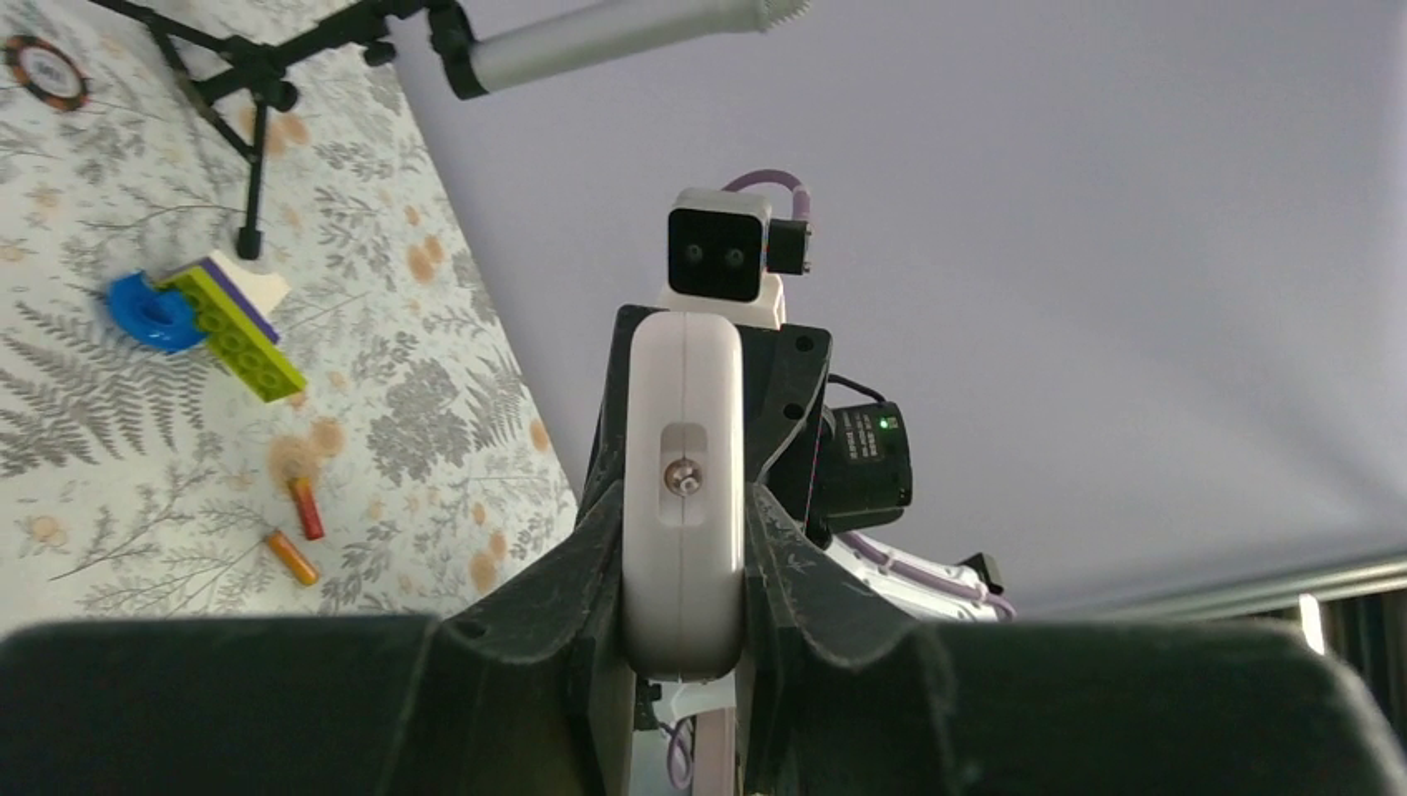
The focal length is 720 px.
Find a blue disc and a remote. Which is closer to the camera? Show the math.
Blue disc: pixel (150, 309), depth ~ 40.2 cm
Remote: pixel (686, 481), depth ~ 10.0 cm
Compare the depths: 10.0 < 40.2
Closer: remote
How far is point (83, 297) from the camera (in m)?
0.380
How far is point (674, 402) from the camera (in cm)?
10.2
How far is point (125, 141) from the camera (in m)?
0.430
